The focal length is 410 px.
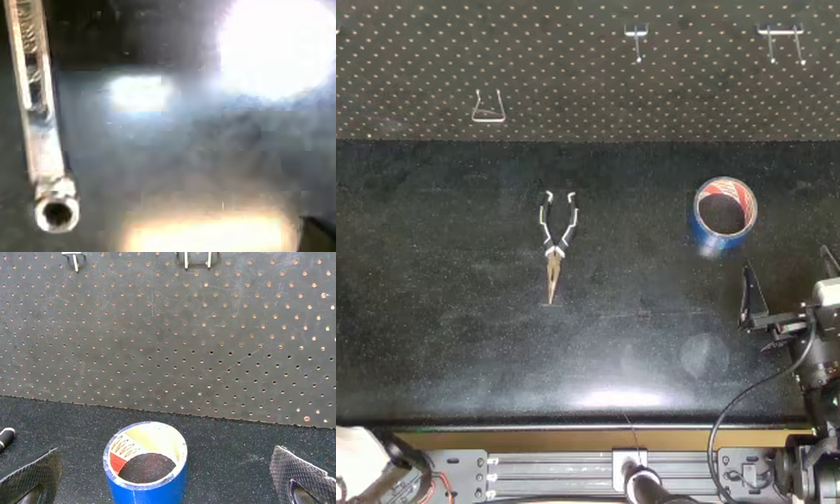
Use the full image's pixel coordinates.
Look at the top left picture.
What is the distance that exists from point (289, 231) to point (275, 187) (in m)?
0.02

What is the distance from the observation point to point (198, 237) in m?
0.19

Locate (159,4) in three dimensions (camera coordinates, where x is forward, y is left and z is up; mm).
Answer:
(149, 3, 45)

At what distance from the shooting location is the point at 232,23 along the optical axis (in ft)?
0.51

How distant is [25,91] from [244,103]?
0.09 meters

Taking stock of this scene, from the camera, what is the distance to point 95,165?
0.17 meters

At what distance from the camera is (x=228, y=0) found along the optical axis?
0.15 meters

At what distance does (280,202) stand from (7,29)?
13.7 cm

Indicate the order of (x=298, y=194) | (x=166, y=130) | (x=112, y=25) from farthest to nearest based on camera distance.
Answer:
(x=298, y=194) > (x=166, y=130) > (x=112, y=25)

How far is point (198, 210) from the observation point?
18.7 centimetres

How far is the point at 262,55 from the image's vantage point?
0.16 metres

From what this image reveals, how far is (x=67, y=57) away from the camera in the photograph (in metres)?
0.15

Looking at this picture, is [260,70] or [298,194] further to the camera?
[298,194]

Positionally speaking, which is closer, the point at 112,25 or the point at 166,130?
the point at 112,25

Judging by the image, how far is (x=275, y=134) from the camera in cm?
17.7

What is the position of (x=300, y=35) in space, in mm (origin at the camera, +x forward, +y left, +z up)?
(162, -49, 34)

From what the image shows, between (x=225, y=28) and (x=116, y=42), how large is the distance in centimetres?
4.1
